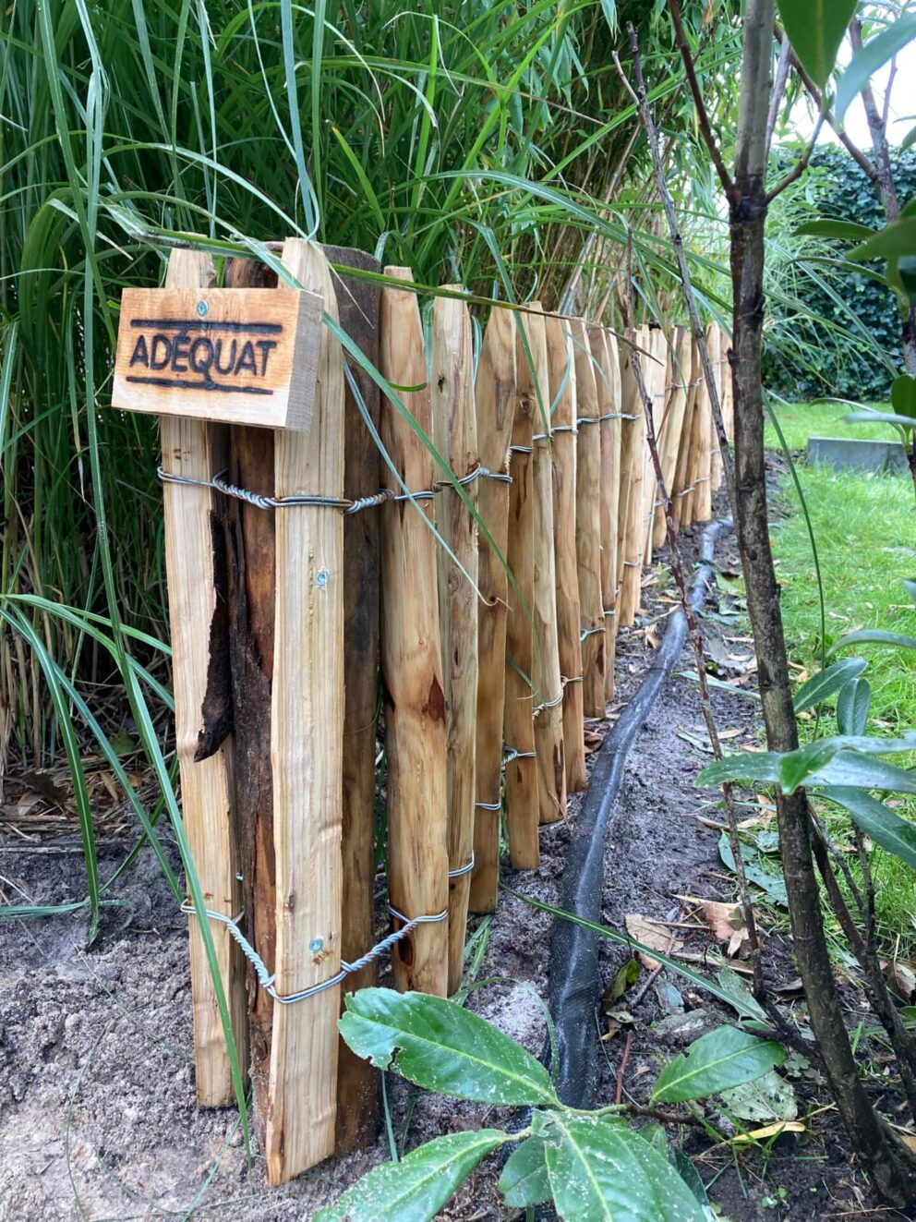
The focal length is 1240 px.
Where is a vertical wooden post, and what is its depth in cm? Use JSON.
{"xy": [309, 759], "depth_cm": 79.9}
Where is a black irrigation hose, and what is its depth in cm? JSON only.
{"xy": [587, 861], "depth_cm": 114.0}
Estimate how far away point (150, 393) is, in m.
0.78
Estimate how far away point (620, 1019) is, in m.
0.98
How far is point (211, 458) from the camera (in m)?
0.82
